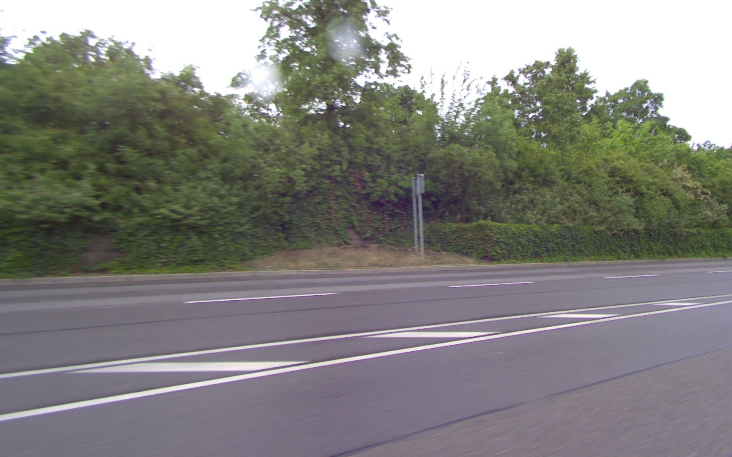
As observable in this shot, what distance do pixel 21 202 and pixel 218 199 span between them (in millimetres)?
4307

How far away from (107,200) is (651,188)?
24517 mm

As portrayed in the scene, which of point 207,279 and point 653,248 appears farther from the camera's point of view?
point 653,248

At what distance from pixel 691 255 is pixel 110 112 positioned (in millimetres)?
25857

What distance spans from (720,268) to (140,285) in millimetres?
19409

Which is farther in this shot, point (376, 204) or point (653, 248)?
point (653, 248)

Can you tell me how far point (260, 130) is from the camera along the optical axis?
1481 centimetres

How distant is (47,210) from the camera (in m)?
9.94

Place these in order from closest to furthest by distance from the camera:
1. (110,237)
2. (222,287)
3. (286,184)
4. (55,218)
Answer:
(222,287), (55,218), (110,237), (286,184)

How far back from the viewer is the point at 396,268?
1313 cm

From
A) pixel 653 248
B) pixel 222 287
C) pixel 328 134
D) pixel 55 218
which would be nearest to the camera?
pixel 222 287

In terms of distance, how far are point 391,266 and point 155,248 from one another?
6797mm

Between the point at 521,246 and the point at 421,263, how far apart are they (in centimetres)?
513

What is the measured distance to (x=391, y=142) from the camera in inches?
662

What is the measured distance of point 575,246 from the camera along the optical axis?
1767 cm

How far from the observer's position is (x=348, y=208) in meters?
15.4

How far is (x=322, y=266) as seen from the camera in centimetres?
1243

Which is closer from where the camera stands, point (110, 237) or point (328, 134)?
point (110, 237)

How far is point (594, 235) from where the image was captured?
1830cm

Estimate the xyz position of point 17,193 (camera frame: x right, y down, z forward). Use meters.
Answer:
(-8.12, -0.79, 9.88)

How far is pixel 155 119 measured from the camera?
41.2ft

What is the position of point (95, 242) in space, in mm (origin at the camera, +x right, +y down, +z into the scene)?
(-6790, 339, 10554)

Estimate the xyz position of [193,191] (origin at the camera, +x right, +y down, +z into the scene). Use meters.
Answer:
(-4.77, -0.99, 11.55)
